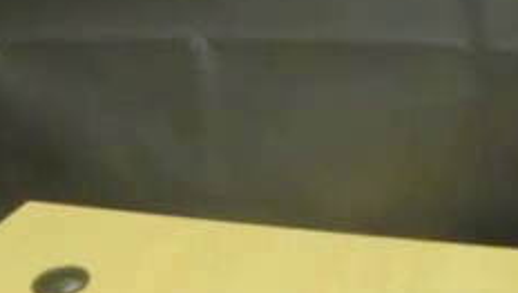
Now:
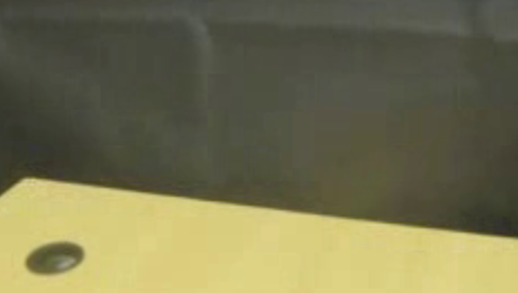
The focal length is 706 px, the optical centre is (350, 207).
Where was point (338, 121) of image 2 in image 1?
[338, 136]
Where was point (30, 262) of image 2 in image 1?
[36, 287]
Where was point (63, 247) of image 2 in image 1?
[69, 270]
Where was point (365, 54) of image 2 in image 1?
[362, 69]
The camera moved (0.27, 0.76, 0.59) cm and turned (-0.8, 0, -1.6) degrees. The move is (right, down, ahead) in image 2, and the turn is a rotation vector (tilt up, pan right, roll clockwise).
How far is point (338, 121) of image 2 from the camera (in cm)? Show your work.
In image 1: (338, 136)
Lens distortion: too large to triangulate
Depth by eye ≈ 91.5 cm
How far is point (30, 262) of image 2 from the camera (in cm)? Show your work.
In image 1: (36, 287)
Lens distortion: too large to triangulate
Depth by eye ≈ 64.4 cm
